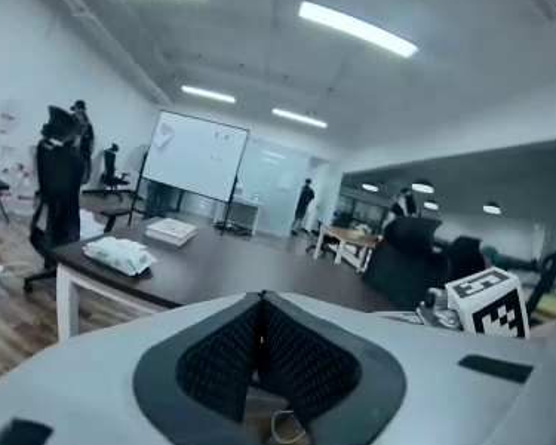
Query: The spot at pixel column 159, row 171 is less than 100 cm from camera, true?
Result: no
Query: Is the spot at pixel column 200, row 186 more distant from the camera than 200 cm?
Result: yes
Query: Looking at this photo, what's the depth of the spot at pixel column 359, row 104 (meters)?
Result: 4.73 m
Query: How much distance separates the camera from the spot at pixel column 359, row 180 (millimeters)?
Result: 5329 mm
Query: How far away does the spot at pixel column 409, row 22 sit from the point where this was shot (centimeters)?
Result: 200 cm
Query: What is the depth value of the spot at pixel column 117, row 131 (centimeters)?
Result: 403 cm
